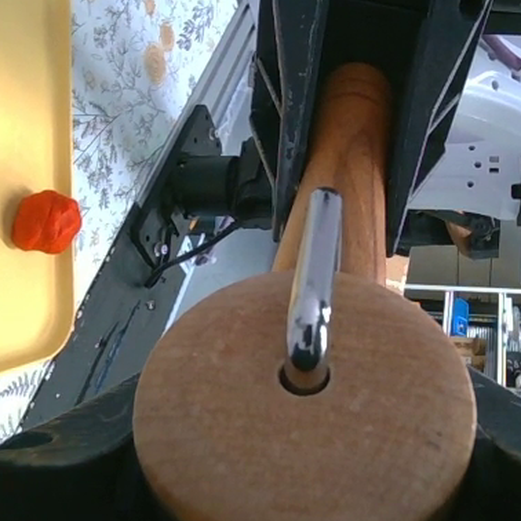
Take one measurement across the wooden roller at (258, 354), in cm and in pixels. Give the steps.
Physical span ≈ 3.7 cm
Edge pixels: (137, 388), (419, 310)
Span in the image = √((419 − 137)² + (388 − 310)²) = 293 px
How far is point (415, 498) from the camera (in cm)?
6.1
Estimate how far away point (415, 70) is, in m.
0.177
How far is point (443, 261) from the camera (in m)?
4.513
